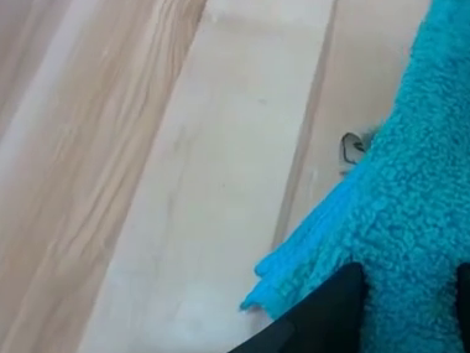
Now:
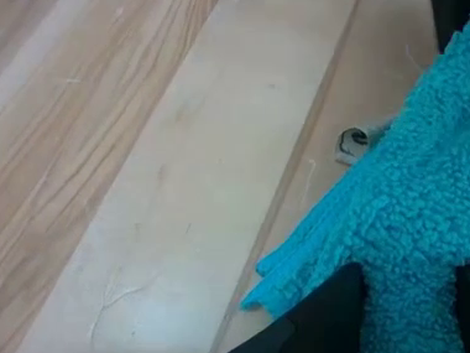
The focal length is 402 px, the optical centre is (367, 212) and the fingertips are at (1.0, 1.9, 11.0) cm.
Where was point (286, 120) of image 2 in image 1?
[281, 133]
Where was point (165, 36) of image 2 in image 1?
[152, 70]
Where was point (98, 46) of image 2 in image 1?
[90, 89]
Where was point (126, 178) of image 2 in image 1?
[138, 213]
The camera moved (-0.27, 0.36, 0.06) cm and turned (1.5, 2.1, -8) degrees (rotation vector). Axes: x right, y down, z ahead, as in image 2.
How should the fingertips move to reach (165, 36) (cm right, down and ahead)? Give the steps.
In image 1: (152, 70)
Lens distortion: small
Corrected for the turn = (152, 70) rotated by (-1.5, -2.1, 8) degrees = (157, 49)
Disparity in y = 49 - 36 = 13 px
Pixels from centre = 49 - 212 = -163 px
Depth = (focal length × move down - pixels from centre × move ahead) / disparity = (402 × 0.36 - (-163) × 0.06) / 13 = (144.72 - (-9.78)) / 13 = 154.5 / 13 = 11.9 cm
Right of the camera ≈ -6.1 cm
Down from the camera ≈ -5.3 cm
From the fingertips = (right, down, depth) - fingertips = (-6.1, -5.3, 11.9) - (1.0, 1.9, 11.0) = (-7.1, -7.2, 0.9) cm
Would closing now pinch that exact spot? no
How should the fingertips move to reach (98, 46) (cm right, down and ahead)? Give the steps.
In image 1: (90, 89)
Lens distortion: small
Corrected for the turn = (90, 89) rotated by (-1.5, -2.1, 8) degrees = (90, 59)
Disparity in y = 59 - 46 = 13 px
Pixels from centre = 59 - 212 = -153 px
Depth = (focal length × move down - pixels from centre × move ahead) / disparity = (402 × 0.36 - (-153) × 0.06) / 13 = (144.72 - (-9.18)) / 13 = 153.9 / 13 = 11.8 cm
Right of the camera = (x - centre x) × depth / focal length = (98 - 367) × 11.8 / 402 = -7.9 cm
Down from the camera = (y - centre y) × depth / focal length = (46 - 212) × 11.8 / 402 = -4.9 cm
From the fingertips = (right, down, depth) - fingertips = (-7.9, -4.9, 11.8) - (1.0, 1.9, 11.0) = (-8.9, -6.8, 0.8) cm
Would closing now pinch that exact spot? no
